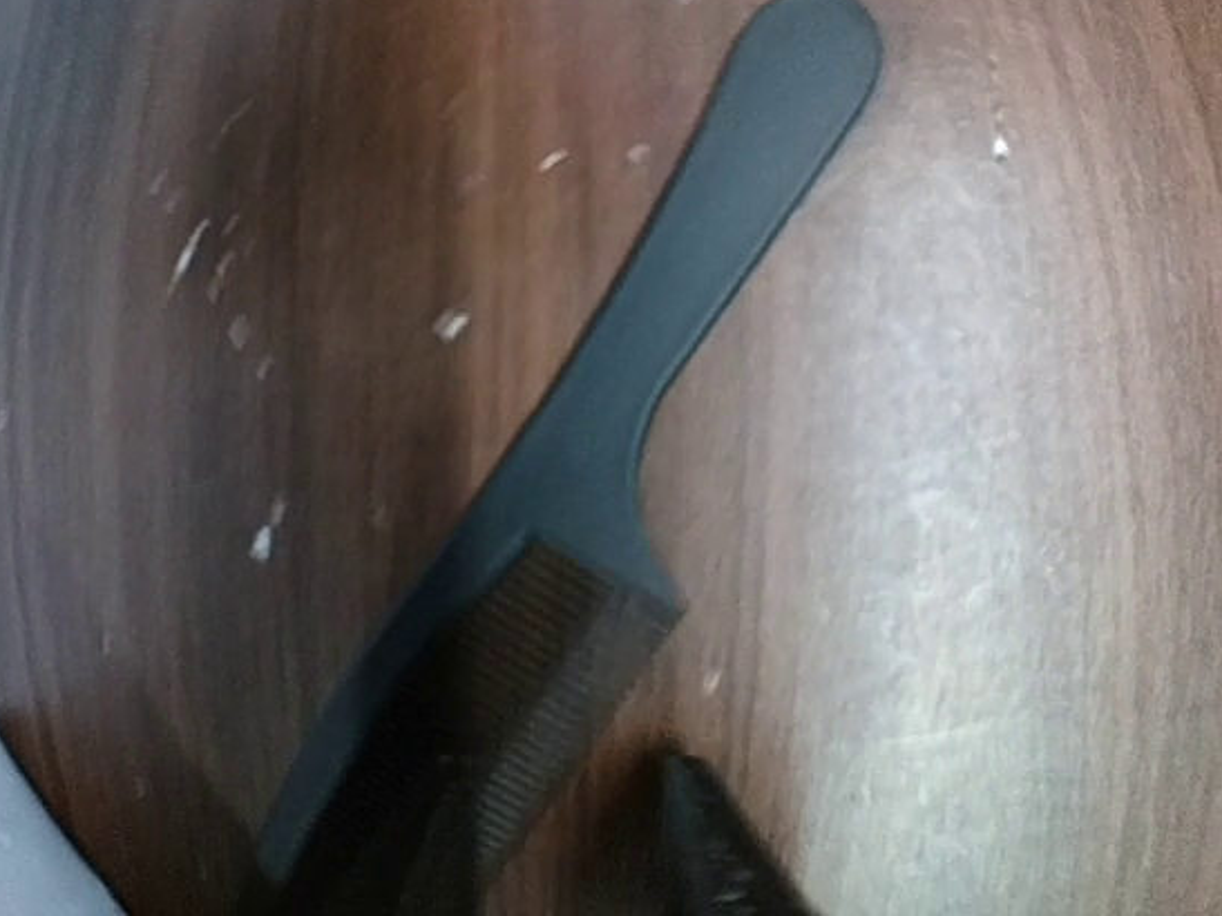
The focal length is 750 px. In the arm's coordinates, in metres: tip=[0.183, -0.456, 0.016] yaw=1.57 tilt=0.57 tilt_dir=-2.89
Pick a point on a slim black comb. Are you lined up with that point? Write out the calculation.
Slim black comb: pixel (490, 682)
Where the gripper would land: (574, 781)
Offset right in the picture: about -0.012 m
Offset up in the picture: about 0.015 m
Picture right, in the arm's axes = (cos(yaw), sin(yaw)) = (cos(1.57), sin(1.57)) = (0.001, 1.000)
Picture up, in the arm's axes = (-sin(yaw), cos(yaw)) = (-1.000, 0.001)
Move = offset right * picture right + offset up * picture up = -0.012 * (0.001, 1.000) + 0.015 * (-1.000, 0.001) = (-0.015, -0.012) m
Goal = tip + move = (0.183, -0.456) + (-0.015, -0.012) = (0.168, -0.468) m
Distance to move = sqrt((-0.015)^2 + (-0.012)^2) = 0.019 m
Lined up (within 0.02 m)? 0.019 < 0.02, so yes
